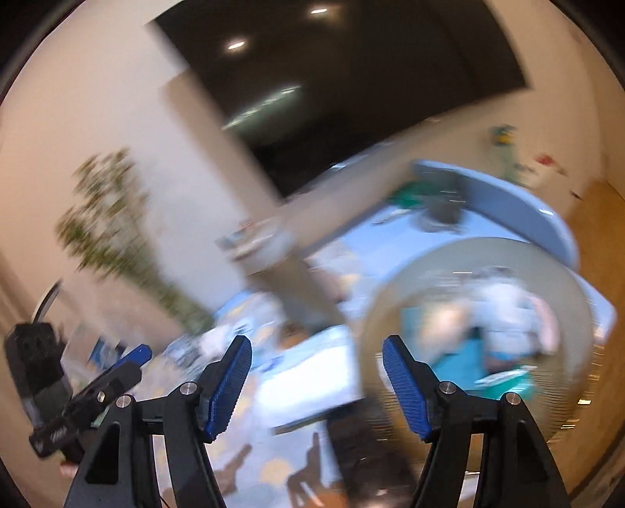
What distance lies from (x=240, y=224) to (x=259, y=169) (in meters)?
0.181

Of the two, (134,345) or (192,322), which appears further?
(134,345)

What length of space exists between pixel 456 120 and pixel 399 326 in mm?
672

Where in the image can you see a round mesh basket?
[481, 324]

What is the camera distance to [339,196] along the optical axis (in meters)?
0.592

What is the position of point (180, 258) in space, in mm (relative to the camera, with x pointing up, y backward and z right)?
(45, -571, -354)

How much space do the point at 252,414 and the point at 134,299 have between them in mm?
543

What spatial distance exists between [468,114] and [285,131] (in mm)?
602

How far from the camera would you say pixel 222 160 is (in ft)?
1.575

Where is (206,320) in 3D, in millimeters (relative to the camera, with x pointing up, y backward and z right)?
(-122, -600, -293)

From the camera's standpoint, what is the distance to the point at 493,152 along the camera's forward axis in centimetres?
59.7

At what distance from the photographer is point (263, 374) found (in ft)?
1.034

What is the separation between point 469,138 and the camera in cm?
56.3

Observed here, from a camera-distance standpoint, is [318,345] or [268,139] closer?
[318,345]

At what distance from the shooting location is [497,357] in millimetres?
174

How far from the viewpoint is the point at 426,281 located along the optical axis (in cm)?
27.7

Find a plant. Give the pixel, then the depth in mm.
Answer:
[117, 235], 415 mm

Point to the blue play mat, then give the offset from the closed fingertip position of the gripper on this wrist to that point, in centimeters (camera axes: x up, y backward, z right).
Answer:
(363, 242), offset (10.7, -39.0, 10.7)

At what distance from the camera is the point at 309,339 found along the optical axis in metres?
0.316

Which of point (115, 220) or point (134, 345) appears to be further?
point (134, 345)
